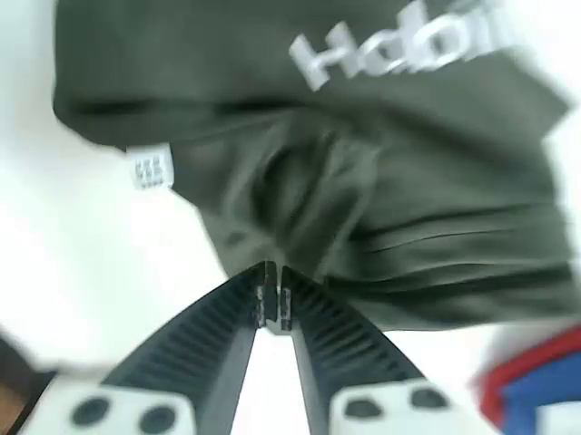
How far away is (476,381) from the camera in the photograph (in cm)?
23.3

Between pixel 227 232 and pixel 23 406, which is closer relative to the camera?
pixel 227 232

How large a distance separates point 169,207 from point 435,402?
149 millimetres

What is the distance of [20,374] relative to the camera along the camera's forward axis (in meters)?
0.243

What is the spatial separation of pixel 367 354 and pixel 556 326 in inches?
6.67

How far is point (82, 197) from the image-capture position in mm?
190

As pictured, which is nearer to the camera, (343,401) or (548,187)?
(343,401)

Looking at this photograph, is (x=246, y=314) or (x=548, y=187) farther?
(x=548, y=187)

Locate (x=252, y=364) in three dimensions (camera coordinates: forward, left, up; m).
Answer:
(0.235, 0.026, -0.084)

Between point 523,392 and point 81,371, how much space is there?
0.795 feet

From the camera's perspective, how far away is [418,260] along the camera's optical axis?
182 mm

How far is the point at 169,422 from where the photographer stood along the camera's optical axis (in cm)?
7.1

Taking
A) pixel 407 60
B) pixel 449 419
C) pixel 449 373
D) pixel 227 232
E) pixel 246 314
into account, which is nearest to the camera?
pixel 449 419

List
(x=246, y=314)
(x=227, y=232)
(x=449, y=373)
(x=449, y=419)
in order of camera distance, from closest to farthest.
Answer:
(x=449, y=419) → (x=246, y=314) → (x=227, y=232) → (x=449, y=373)

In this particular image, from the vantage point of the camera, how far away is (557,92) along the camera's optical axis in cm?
15.3

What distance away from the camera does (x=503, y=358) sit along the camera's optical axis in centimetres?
22.4

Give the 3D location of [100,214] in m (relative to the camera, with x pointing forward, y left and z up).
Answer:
(0.194, 0.094, 0.002)

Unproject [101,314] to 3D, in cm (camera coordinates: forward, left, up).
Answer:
(22.3, 10.7, -5.3)

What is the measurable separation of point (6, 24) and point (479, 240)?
209 mm

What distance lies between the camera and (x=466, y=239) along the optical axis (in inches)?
7.02

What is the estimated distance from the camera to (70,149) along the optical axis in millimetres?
179

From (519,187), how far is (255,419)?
0.201 meters

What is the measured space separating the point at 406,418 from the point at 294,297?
0.051 m
